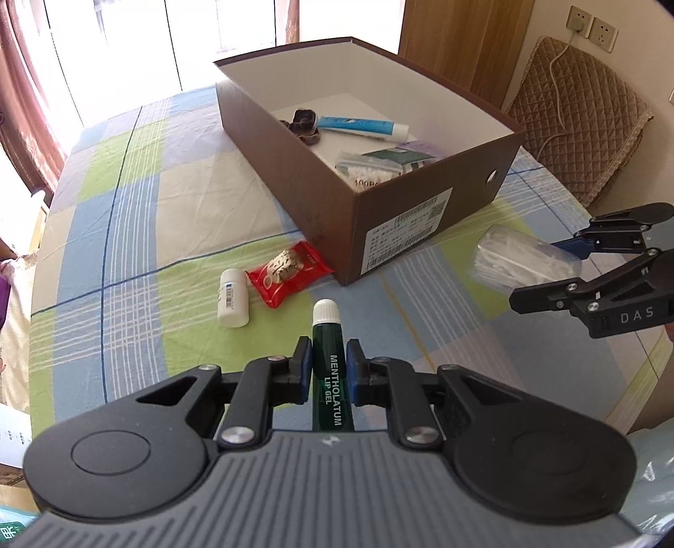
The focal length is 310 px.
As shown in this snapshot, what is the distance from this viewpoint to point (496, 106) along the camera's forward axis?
2.996ft

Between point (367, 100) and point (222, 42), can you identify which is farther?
point (222, 42)

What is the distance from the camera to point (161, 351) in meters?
0.250

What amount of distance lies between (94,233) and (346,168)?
328mm

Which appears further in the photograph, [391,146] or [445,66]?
[445,66]

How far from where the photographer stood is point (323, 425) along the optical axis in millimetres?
111

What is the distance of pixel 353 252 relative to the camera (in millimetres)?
250

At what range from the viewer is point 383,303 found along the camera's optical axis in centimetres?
28.7

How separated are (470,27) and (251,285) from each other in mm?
897

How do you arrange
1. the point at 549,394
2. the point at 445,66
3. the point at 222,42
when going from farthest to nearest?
the point at 222,42, the point at 445,66, the point at 549,394

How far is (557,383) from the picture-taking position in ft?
0.778

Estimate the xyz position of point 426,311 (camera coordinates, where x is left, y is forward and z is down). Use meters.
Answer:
(-0.090, 0.283, 0.040)

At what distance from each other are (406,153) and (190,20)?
1.557 meters

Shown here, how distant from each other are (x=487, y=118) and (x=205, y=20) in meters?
1.613

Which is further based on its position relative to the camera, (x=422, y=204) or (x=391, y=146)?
(x=391, y=146)

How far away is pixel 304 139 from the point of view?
1.377ft

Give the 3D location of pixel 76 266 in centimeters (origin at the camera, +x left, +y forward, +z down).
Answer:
(31.4, 29.3, -0.3)

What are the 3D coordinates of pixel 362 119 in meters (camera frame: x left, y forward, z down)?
(-0.047, 0.435, -0.226)

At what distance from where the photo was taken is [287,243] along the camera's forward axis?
1.060 ft

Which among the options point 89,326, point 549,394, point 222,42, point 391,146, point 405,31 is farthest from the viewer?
point 222,42

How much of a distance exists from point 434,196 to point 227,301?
0.198 metres

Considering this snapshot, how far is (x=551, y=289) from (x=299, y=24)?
1.489 metres

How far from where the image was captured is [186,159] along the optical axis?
40.0cm
